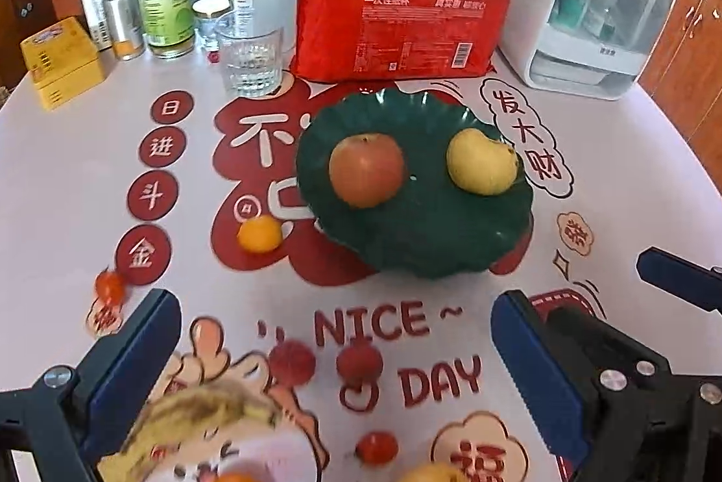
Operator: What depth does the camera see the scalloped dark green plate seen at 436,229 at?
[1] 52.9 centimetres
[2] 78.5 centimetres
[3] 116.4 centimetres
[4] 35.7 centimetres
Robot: 4
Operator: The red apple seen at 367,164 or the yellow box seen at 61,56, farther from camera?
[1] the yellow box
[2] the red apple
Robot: 1
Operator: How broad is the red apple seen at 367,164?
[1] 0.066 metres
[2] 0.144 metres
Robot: 1
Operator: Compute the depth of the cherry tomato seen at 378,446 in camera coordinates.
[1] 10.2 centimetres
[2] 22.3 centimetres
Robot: 2
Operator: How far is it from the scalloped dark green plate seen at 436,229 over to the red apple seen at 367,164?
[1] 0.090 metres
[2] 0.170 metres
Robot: 1
